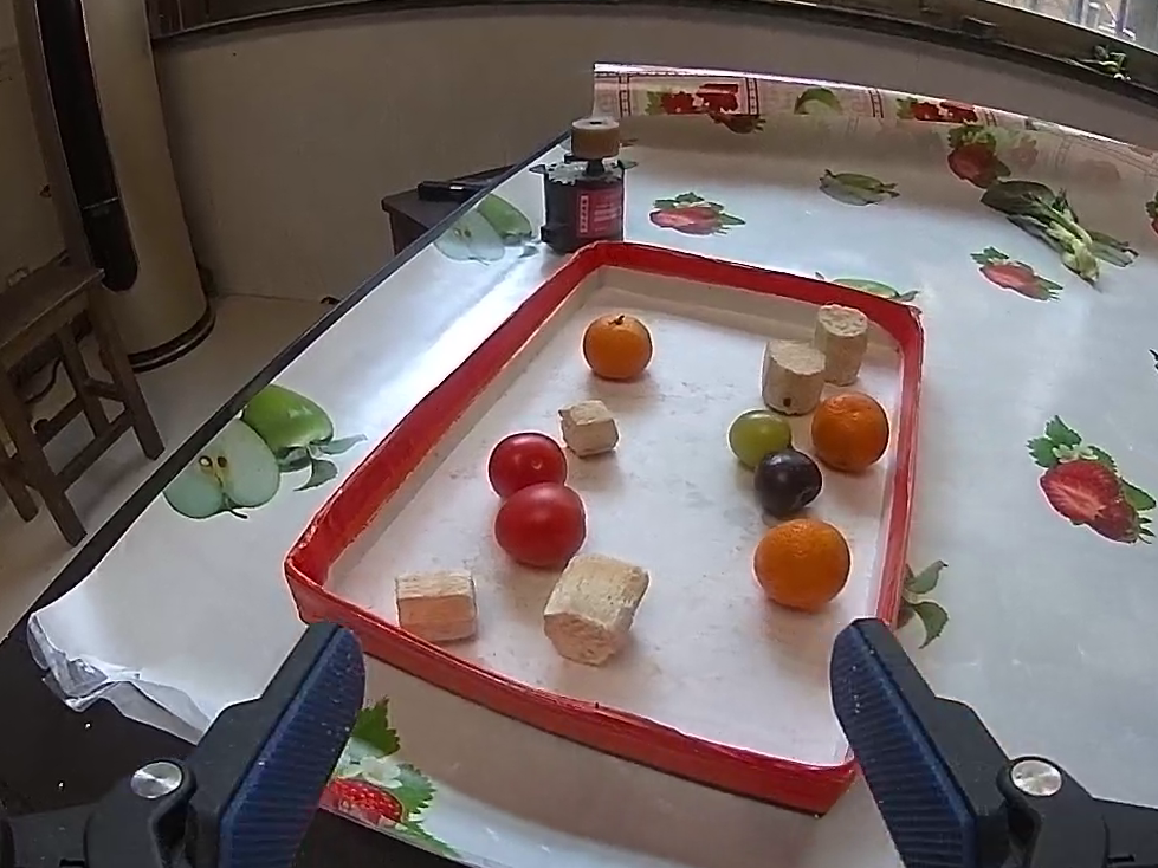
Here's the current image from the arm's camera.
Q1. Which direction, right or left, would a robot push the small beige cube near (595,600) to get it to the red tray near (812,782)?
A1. right

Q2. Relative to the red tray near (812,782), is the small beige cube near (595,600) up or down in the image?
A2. up

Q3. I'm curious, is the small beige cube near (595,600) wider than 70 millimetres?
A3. no

